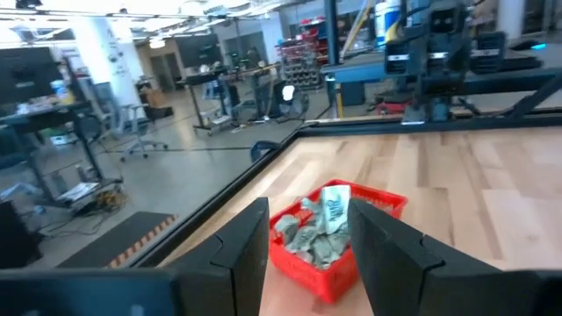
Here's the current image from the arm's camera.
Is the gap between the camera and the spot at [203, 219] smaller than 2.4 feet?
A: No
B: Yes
B
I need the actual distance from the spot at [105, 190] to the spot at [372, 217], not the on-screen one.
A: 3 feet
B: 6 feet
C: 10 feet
C
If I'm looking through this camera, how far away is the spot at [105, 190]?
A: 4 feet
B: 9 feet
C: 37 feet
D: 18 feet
B
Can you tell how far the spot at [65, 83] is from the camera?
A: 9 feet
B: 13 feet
A
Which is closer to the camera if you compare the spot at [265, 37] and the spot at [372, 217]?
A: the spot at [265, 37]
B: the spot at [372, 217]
B
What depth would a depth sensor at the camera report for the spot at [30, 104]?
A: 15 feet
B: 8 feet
B
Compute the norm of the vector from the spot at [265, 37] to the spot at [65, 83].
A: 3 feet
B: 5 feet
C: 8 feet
C
